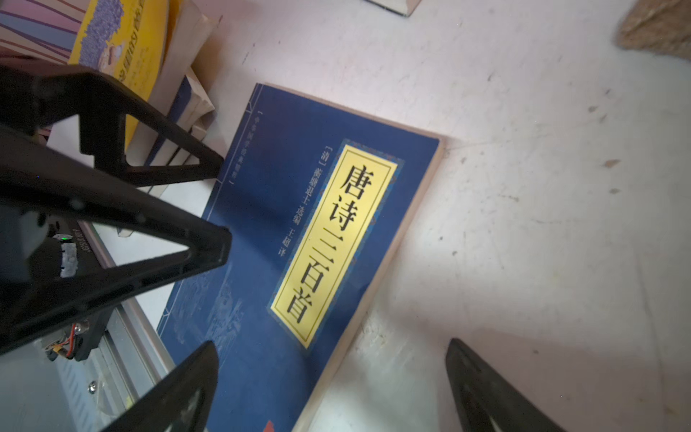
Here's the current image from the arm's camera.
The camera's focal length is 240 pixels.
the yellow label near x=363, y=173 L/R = right
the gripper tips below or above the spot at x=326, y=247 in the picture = below
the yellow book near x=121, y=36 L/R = left
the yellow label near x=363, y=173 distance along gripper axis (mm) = 62
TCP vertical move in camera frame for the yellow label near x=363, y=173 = up
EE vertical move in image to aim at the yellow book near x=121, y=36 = up
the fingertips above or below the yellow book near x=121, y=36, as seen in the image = below
